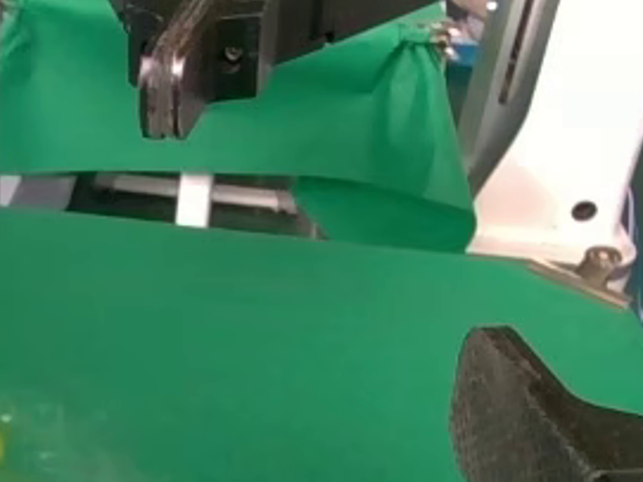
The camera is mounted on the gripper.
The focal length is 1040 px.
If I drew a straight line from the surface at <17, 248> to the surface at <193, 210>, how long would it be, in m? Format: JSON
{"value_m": 1.22}
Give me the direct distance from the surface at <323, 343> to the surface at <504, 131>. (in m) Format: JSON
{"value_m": 1.37}
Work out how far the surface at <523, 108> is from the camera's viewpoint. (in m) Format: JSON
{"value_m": 2.05}
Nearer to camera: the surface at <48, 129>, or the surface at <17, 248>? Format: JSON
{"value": "surface at <17, 248>"}
